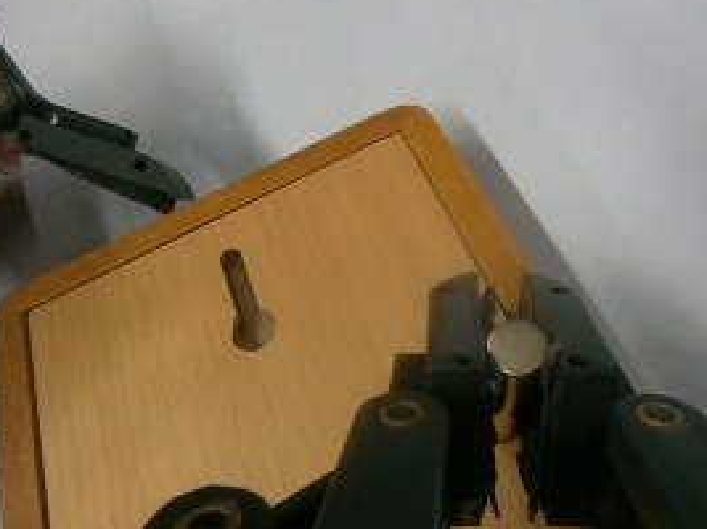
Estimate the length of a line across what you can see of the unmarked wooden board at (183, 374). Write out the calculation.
Physical size ≈ 12.1 cm
Endpoints: (0, 481), (483, 201)
Size in the image = √((483 - 0)² + (481 - 201)²) = 558 px
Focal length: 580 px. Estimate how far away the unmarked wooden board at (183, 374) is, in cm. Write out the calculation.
Depth = focal length × physical size / size in the image = 580 × 12.1 / 558 = 12.6 cm
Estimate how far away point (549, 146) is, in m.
0.15
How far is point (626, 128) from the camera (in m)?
0.14
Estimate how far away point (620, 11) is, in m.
0.15
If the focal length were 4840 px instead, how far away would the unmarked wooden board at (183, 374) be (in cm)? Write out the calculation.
Depth = focal length × physical size / size in the image = 4840 × 12.1 / 558 = 105.0 cm
